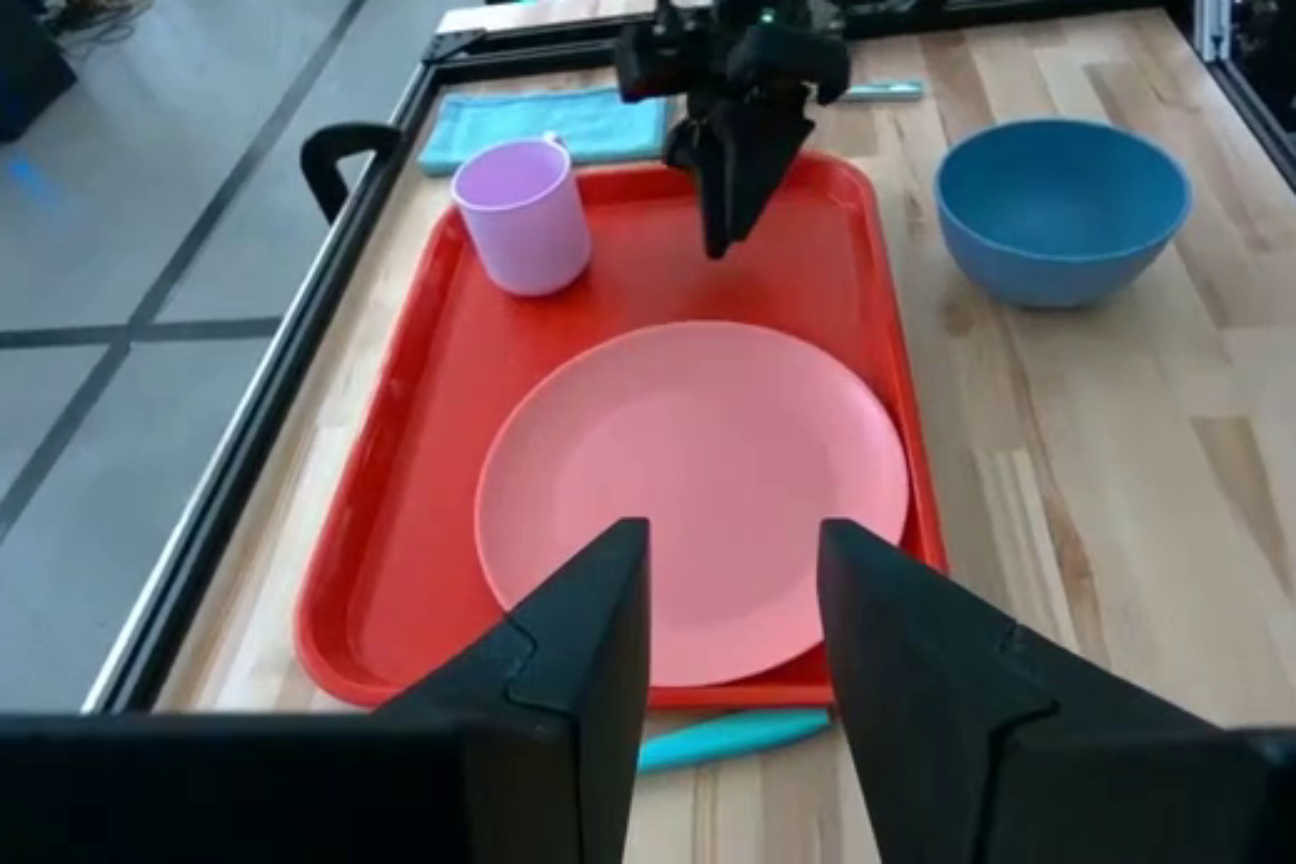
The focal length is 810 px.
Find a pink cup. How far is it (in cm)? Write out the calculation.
Location: (513, 188)
Opposite edges: (503, 143), (541, 293)
Span in pixels = √((541 − 503)² + (293 − 143)²) = 155 px
Actual span ≈ 11.6 cm
Distance = focal length × actual span / span in pixels = 810 × 11.6 / 155 = 60.6 cm
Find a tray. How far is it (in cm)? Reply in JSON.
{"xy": [398, 603], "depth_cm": 46.3}
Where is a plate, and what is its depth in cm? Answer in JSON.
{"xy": [702, 428], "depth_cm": 50.8}
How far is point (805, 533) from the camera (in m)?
0.452
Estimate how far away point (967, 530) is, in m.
0.444
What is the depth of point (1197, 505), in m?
0.433
